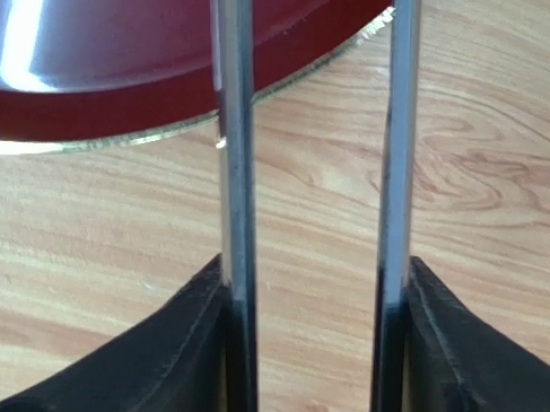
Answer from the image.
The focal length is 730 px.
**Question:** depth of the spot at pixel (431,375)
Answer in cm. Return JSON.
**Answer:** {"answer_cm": 8.6}

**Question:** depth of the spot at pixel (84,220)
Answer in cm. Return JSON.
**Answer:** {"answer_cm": 24.8}

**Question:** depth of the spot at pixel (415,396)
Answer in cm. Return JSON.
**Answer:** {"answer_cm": 10.0}

